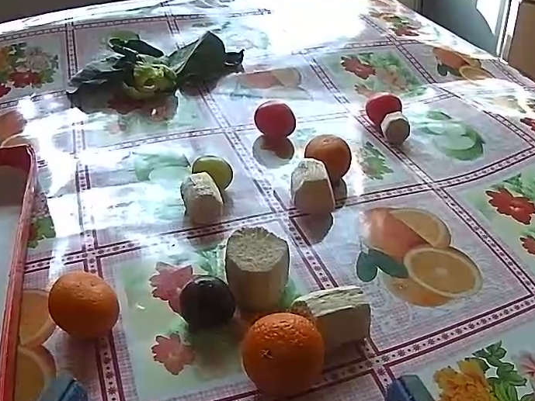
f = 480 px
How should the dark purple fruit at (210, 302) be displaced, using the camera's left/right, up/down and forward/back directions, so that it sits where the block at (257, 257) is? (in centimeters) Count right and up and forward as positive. (+2.3, +2.2, +1.1)
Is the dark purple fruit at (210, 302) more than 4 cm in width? No.
